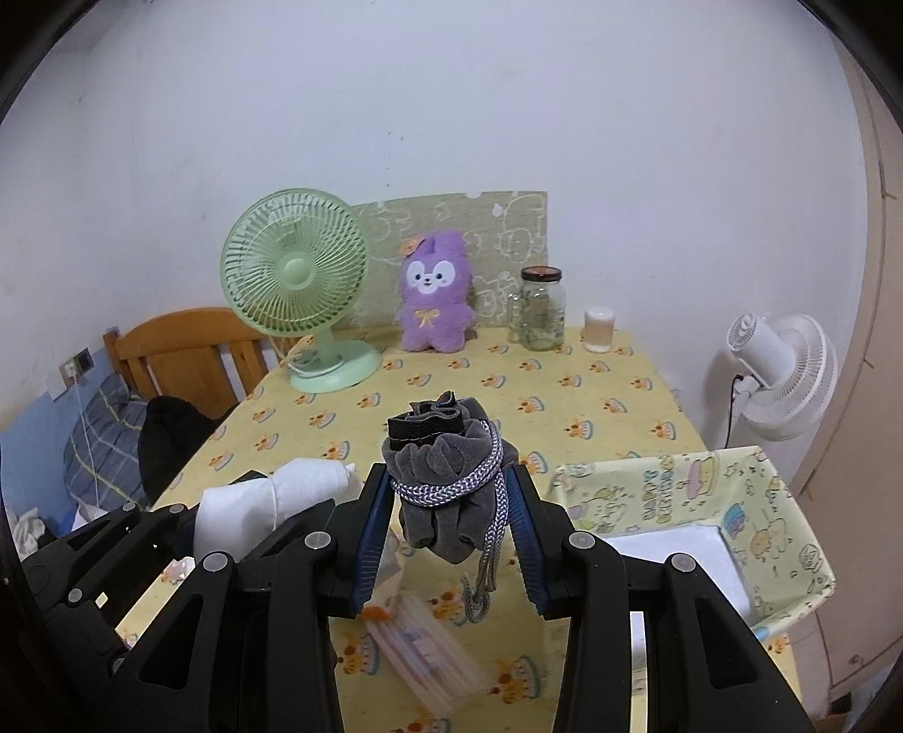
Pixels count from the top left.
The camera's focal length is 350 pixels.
need width of the purple plush toy at pixel 434,316
Use millimeters.
=> approx. 126 millimetres
Tell me the distance between the camera and the purple plush toy at pixel 434,316. Use millimeters.
=> approx. 603 millimetres
So how far is the purple plush toy at pixel 434,316 from the white cloth at pixel 236,515 in millimeters?
=> approx. 533 millimetres
Looking at this photo, is the green desk fan at pixel 293,263 or the white cloth at pixel 236,515 farther from where the picture was taken?
=> the green desk fan
